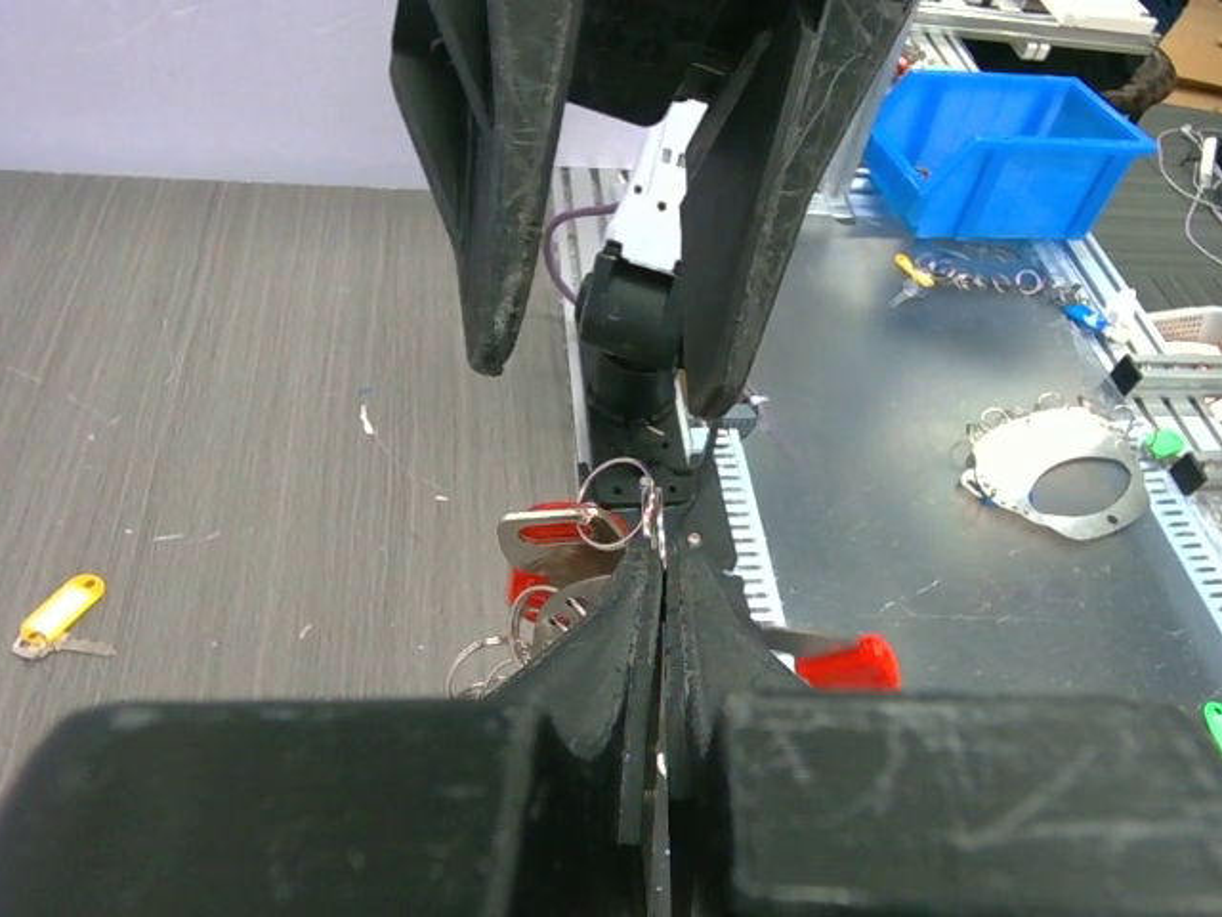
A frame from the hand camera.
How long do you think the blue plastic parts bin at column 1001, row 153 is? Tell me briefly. Roughly 10.7 in at its longest.
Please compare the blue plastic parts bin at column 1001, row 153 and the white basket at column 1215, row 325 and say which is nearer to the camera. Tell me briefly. Looks like the blue plastic parts bin.
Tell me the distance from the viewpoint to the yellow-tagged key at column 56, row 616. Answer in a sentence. The yellow-tagged key at column 56, row 616 sits about 18.9 in away.
